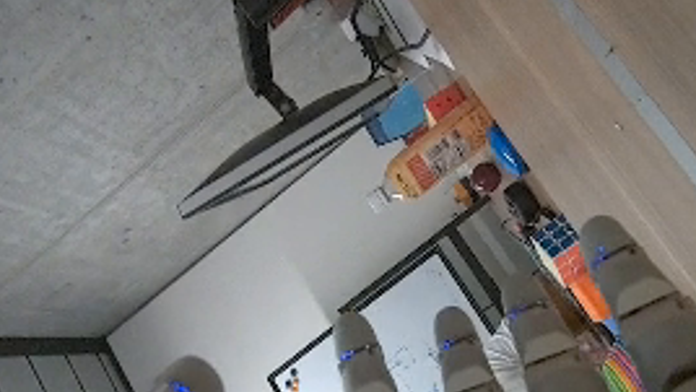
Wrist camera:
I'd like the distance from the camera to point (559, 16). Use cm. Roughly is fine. 32 centimeters
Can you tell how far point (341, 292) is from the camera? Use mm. 2254 millimeters
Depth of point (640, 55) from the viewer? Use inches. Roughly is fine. 10 inches
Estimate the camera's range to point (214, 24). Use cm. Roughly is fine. 148 centimeters
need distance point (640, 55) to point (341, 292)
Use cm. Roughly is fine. 204 centimeters
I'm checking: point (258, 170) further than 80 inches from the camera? No
